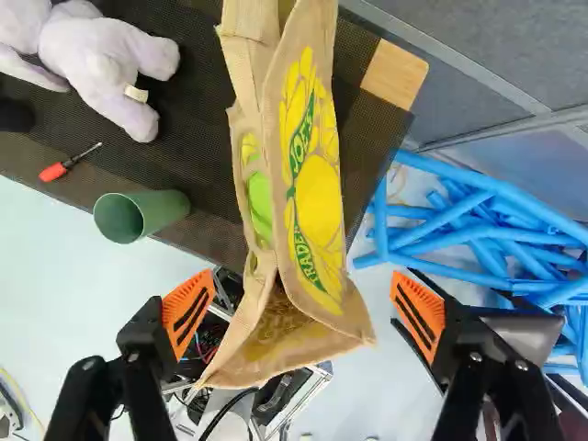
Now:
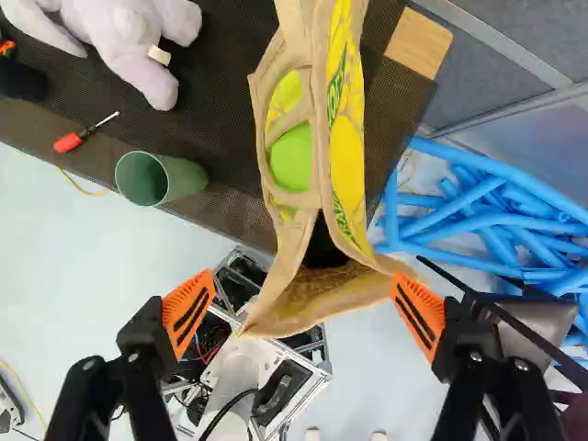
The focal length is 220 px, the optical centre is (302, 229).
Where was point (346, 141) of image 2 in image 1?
[318, 179]
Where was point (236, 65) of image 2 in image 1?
[215, 97]
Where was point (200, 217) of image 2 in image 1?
[183, 242]
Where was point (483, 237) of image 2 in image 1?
[473, 249]
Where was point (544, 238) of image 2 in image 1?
[533, 249]
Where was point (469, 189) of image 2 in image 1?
[458, 202]
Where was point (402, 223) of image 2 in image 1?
[393, 234]
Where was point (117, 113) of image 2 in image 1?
[100, 143]
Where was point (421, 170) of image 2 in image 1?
[410, 182]
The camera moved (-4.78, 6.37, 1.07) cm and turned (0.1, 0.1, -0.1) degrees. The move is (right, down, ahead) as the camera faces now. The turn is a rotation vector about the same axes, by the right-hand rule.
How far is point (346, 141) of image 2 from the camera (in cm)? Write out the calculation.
Same point in image 1: (318, 179)
Lens distortion: small
Without the rotation = (318, 179) rotated by (-0.1, -0.1, 0.1) degrees = (318, 179)
Parallax in y = 179 − 141 = 38 px
Pixels from centre = 179 − 229 = -50 px
Depth = (focal length × move down − pixels from centre × move ahead) / parallax = (220 × 6.37 − (-50) × 1.07) / 38 = (1401.4 − (-53.5)) / 38 = 1454.9 / 38 = 38.3 cm
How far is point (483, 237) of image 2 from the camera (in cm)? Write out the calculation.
Same point in image 1: (473, 249)
Lens distortion: small
Without the rotation = (473, 249) rotated by (-0.1, -0.1, 0.1) degrees = (472, 250)
Parallax in y = 250 − 237 = 13 px
Pixels from centre = 250 − 229 = 21 px
Depth = (focal length × move down − pixels from centre × move ahead) / parallax = (220 × 6.37 − 21 × 1.07) / 13 = (1401.4 − 22.47) / 13 = 1378.93 / 13 = 106.1 cm
